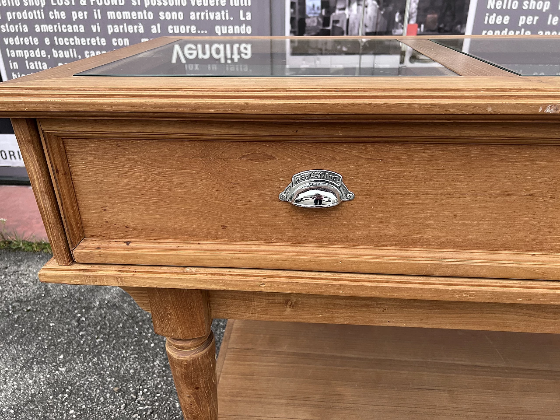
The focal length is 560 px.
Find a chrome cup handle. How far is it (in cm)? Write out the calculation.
Position in the image: (316, 190)
Opposite edges: (280, 193), (353, 192)
Span in the image = √((353 − 280)² + (193 − 192)²) = 73 px
Actual span ≈ 8.8 cm
Distance from the camera = focal length × actual span ÷ span in the image = 560 × 8.8 ÷ 73 = 67.5 cm
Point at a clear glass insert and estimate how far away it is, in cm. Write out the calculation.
Position in the image: (277, 59)
Opposite edges: (78, 73), (451, 70)
Span in the image = √((451 − 78)² + (73 − 70)²) = 373 px
Actual span ≈ 56.8 cm
Distance from the camera = focal length × actual span ÷ span in the image = 560 × 56.8 ÷ 373 = 85.3 cm
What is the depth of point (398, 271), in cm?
72.1
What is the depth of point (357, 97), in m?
0.614
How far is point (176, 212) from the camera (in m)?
0.716
